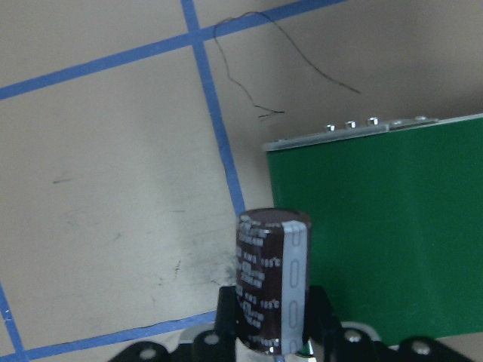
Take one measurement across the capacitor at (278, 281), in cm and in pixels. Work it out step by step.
True size ≈ 2.9 cm
Opposite edges: (236, 280), (307, 283)
Size in pixels = √((307 − 236)² + (283 − 280)²) = 71 px
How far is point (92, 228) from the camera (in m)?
0.317
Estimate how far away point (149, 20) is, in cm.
29.1
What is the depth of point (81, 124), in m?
0.304
